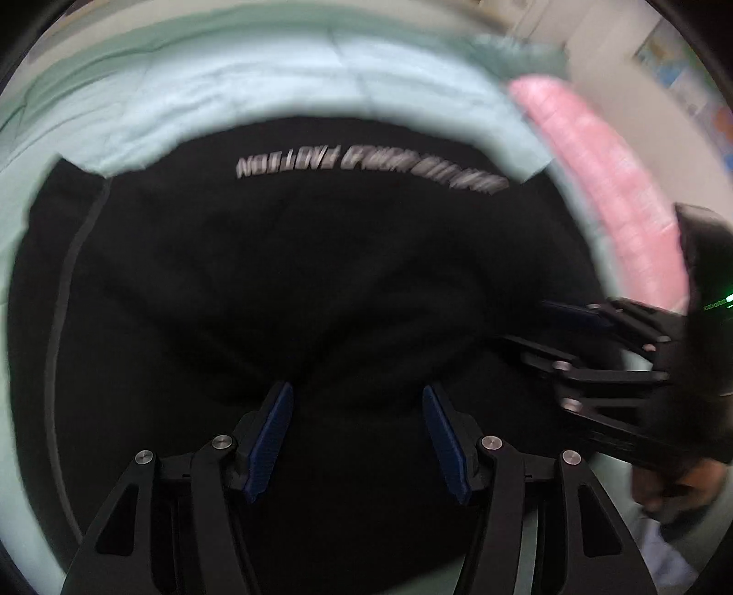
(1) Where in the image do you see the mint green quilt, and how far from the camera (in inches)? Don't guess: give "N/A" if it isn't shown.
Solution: (228, 92), 10.1 inches
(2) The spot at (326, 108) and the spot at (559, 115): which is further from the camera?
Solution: It's the spot at (559, 115).
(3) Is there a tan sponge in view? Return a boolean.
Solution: false
